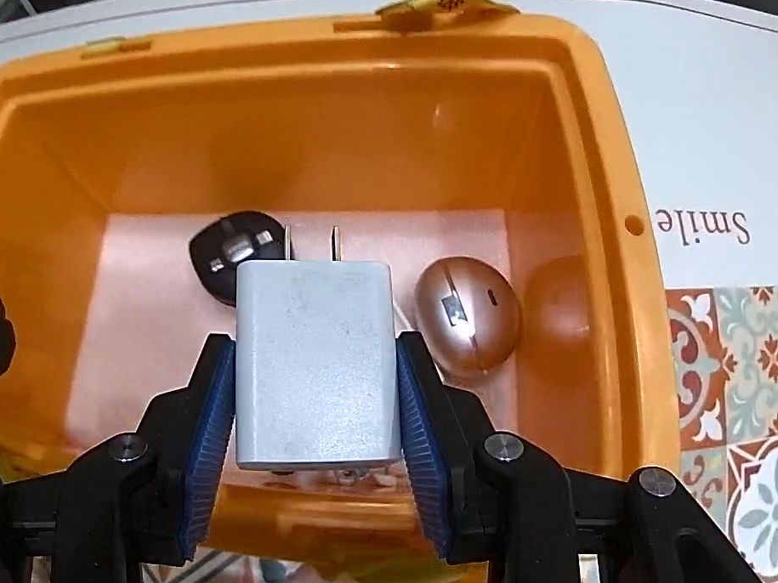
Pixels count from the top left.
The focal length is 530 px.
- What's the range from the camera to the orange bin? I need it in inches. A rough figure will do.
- It's about 9 inches away.
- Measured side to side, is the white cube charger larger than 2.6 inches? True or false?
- false
